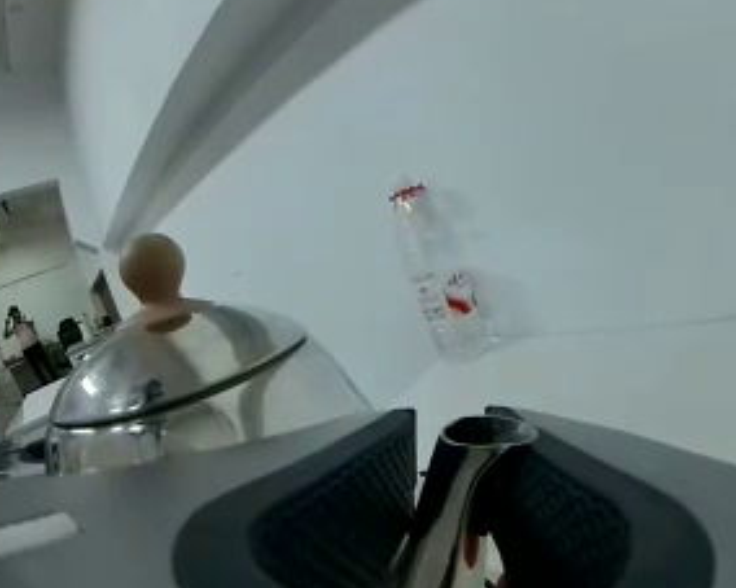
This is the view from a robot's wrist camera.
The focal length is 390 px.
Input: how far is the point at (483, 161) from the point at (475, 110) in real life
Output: 7.5cm
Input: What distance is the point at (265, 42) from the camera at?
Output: 74.5cm
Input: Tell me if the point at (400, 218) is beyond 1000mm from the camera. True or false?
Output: false
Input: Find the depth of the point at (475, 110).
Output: 48.8cm
